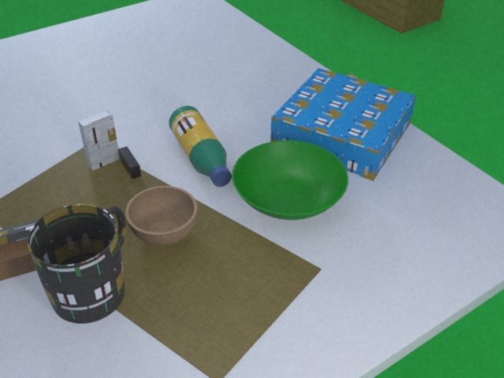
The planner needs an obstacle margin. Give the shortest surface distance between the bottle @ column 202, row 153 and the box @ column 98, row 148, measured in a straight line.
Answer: 0.092 meters
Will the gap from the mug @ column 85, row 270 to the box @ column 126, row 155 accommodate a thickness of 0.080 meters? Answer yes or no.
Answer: Yes
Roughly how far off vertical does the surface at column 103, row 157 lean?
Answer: 0 deg
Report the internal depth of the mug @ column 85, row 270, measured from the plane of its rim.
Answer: 0.107 meters
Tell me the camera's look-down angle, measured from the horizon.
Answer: 41 deg
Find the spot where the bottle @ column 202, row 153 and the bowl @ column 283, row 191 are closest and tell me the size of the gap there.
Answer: 0.008 meters
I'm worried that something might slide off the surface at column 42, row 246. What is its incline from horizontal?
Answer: 89 deg
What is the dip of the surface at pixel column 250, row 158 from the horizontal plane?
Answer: 60 deg
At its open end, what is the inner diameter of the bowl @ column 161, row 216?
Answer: 0.088 meters
